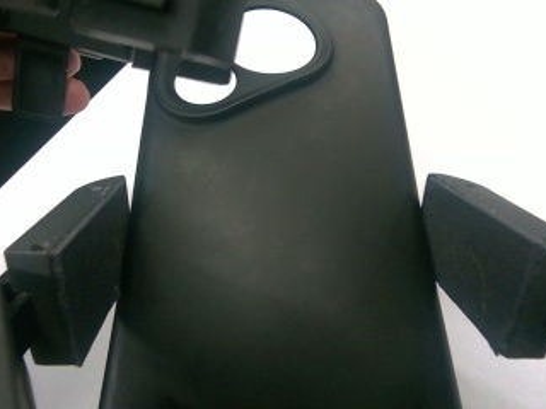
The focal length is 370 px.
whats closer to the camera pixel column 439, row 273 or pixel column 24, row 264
pixel column 24, row 264
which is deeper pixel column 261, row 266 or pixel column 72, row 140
pixel column 72, row 140
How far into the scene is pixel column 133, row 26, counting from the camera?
around 8.5 centimetres
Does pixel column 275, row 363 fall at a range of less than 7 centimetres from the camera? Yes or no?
no
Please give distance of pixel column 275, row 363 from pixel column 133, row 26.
around 8.7 centimetres
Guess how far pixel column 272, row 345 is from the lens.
around 9.0 centimetres
